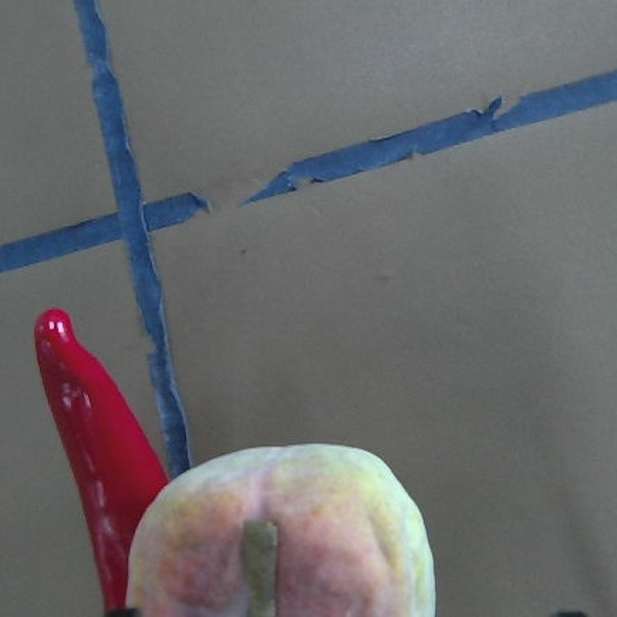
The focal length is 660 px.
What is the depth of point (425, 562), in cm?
16.3
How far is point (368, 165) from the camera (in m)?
0.225
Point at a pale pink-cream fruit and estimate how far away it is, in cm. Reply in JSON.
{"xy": [356, 559], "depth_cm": 14.4}
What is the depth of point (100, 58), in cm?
24.8
